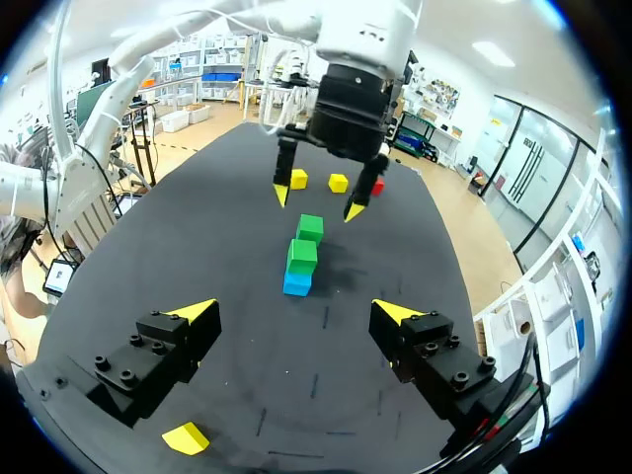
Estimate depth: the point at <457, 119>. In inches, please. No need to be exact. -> 115 in from the camera.
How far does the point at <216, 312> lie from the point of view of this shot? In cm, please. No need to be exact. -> That's 10 cm.
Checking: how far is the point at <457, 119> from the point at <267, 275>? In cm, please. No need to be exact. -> That's roughly 474 cm.
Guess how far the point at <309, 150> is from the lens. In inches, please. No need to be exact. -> Around 23 in.
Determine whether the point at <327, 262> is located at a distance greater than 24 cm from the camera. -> yes
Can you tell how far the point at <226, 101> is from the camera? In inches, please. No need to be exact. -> Depth: 141 in.
